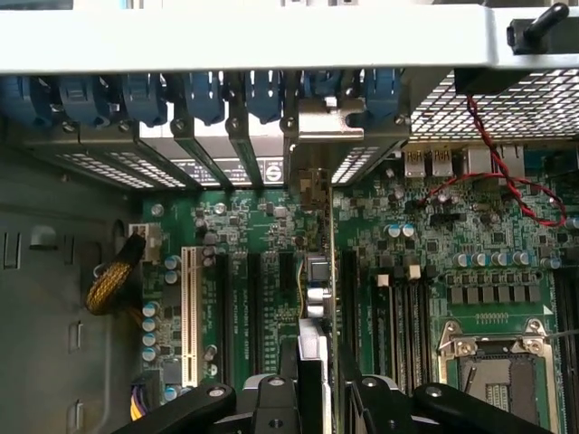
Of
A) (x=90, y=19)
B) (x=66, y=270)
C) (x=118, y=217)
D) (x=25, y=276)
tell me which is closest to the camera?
(x=90, y=19)

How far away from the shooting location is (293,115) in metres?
0.129

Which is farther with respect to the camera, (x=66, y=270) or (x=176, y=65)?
(x=66, y=270)

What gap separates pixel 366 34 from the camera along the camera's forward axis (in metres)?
0.090

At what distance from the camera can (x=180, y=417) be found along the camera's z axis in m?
0.082

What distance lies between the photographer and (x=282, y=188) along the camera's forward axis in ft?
0.785

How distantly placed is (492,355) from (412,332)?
0.055 m

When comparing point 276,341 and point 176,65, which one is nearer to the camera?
point 176,65

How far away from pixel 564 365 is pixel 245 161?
24.4cm

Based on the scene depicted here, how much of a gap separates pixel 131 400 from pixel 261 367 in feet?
0.253

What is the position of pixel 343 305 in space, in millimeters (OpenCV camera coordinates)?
(35, 55, 231)

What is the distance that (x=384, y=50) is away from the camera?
0.090 metres

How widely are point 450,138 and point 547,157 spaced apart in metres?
0.088

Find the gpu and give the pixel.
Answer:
[313,272]

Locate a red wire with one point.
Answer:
(511, 182)

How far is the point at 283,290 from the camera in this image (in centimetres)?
23.2

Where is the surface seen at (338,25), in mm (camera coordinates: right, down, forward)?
(13, -50, 90)

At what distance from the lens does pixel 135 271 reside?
22.9cm

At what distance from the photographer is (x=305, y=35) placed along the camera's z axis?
0.089 metres
